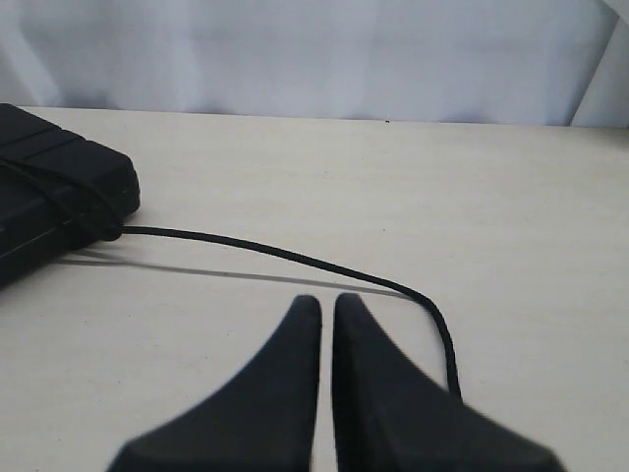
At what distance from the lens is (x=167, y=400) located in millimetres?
312

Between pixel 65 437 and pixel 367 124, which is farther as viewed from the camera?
pixel 367 124

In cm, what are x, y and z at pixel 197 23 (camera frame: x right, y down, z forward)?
(-15.3, -25.5, 64.1)

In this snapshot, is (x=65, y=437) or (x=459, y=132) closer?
(x=65, y=437)

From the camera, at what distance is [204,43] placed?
65.7 cm

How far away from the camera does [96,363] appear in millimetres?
334

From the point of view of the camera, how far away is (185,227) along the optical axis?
18.47 inches

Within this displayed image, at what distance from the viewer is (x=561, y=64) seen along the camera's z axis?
686 mm

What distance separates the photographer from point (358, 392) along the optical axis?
0.075m

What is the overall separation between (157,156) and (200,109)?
155 millimetres

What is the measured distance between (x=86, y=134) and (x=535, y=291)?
0.551m

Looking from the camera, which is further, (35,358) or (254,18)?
(254,18)

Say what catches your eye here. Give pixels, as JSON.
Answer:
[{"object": "cord", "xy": [296, 257]}]

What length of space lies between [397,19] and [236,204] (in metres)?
0.341

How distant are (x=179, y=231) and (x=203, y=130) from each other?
26.4 centimetres

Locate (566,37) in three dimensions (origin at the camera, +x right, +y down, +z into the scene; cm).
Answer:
(34.2, -24.3, 66.2)

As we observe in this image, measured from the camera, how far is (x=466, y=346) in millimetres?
362

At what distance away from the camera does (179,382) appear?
0.325 m
